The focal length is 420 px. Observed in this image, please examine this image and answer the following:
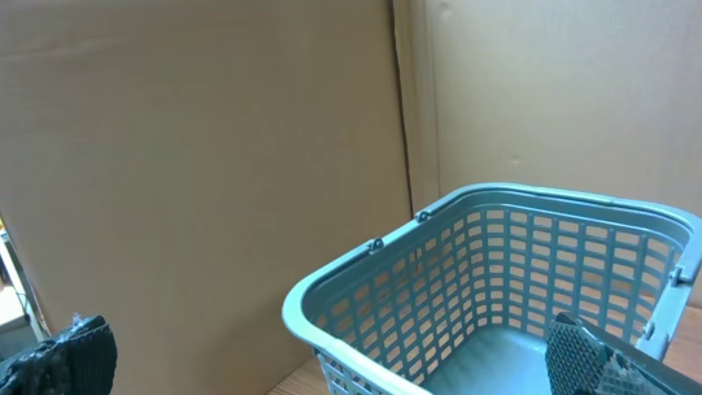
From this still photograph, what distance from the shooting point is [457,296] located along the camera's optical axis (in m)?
0.67

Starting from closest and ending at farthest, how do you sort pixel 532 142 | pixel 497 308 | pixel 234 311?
pixel 234 311 → pixel 497 308 → pixel 532 142

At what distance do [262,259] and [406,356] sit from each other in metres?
0.26

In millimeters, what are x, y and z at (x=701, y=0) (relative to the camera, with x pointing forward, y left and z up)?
(622, -509, 286)

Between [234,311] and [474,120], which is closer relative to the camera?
[234,311]

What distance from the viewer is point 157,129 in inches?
20.58

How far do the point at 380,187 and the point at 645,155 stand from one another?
0.48m

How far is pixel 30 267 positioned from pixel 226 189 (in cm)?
25.3

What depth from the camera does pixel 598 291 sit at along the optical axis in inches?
24.85

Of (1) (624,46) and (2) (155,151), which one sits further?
(1) (624,46)

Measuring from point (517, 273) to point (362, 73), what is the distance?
0.46 m

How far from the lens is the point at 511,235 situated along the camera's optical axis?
2.209 feet

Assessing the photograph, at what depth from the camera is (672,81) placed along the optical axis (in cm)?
67.5

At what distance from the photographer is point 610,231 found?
0.57 meters

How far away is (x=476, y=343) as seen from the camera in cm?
69.5

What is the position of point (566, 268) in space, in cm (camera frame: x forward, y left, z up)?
(65.1, -32.6, -10.7)

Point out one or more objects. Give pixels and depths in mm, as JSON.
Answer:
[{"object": "basket", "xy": [487, 200], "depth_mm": 671}]

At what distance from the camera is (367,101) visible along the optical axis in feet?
2.74
